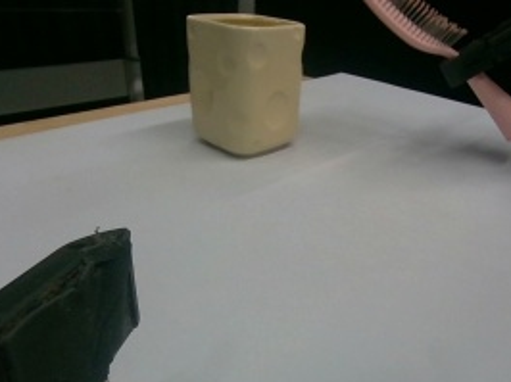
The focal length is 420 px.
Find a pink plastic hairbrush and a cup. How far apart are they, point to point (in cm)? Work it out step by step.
Pink plastic hairbrush: at (419, 35), depth: about 36.6 cm
Cup: at (246, 47), depth: about 32.5 cm
Difference in the image plane: about 15.0 cm
Depth difference = 36.6 - 32.5 = 4.1 cm
Distance = sqrt(difference in the image plane^2 + depth difference^2) = sqrt(15.0^2 + 4.1^2) = 15.6 cm
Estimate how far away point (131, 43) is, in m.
1.682
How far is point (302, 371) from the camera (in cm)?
18.7
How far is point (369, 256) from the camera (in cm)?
26.8
